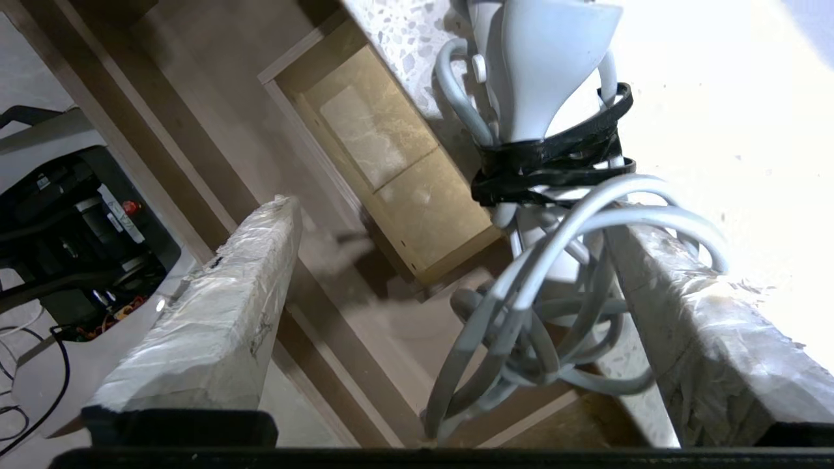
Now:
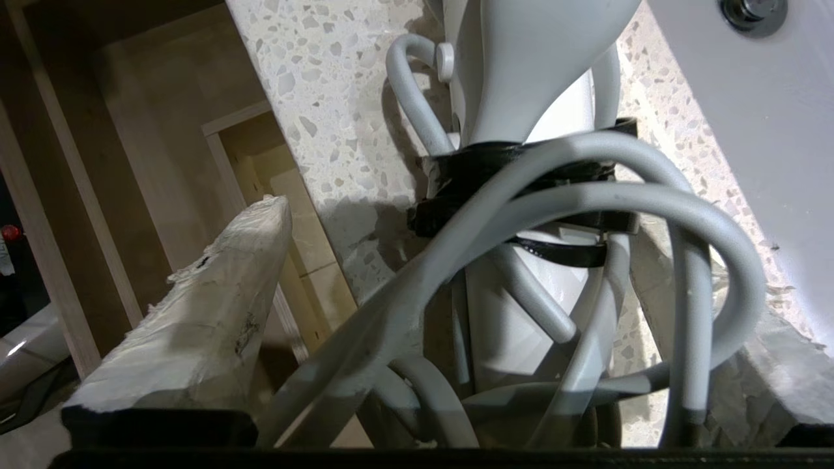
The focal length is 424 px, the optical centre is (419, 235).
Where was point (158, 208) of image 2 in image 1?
[239, 159]
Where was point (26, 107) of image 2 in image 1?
[110, 96]
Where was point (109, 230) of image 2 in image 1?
[208, 189]
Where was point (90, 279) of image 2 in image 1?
[211, 232]
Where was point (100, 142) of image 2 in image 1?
[172, 112]
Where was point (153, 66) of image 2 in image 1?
[192, 25]
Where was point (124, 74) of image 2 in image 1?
[170, 40]
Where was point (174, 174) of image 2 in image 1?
[242, 126]
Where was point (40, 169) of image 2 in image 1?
[141, 148]
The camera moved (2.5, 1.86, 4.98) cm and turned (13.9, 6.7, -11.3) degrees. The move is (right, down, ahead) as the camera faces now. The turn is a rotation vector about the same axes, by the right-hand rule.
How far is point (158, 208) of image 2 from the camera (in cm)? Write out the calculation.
Same point in image 1: (239, 159)
Lens distortion: small
Without the rotation = (239, 159) rotated by (-13.9, -6.7, 11.3) degrees = (192, 221)
Parallax in x = 192 - 158 = 34 px
Pixels from centre = 192 - 419 = -227 px
Depth = (focal length * move right - pixels from centre * move ahead) / parallax = (424 * 2.5 - (-227) * 4.98) / 34 = (1060 - (-1130.46)) / 34 = 2190.46 / 34 = 64.4 cm
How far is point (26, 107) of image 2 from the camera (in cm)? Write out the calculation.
Same point in image 1: (110, 96)
Lens distortion: small
Without the rotation = (110, 96) rotated by (-13.9, -6.7, 11.3) degrees = (77, 133)
Parallax in x = 77 - 26 = 51 px
Pixels from centre = 77 - 419 = -342 px
Depth = (focal length * move right - pixels from centre * move ahead) / parallax = (424 * 2.5 - (-342) * 4.98) / 51 = (1060 - (-1703.16)) / 51 = 2763.16 / 51 = 54.2 cm
